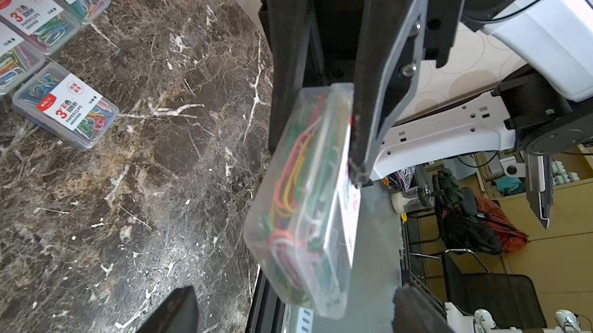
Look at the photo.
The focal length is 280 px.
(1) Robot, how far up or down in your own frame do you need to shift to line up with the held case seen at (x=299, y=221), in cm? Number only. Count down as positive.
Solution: -3.5
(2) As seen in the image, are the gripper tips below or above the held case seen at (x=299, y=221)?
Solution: below
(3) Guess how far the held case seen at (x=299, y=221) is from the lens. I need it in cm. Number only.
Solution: 7.7
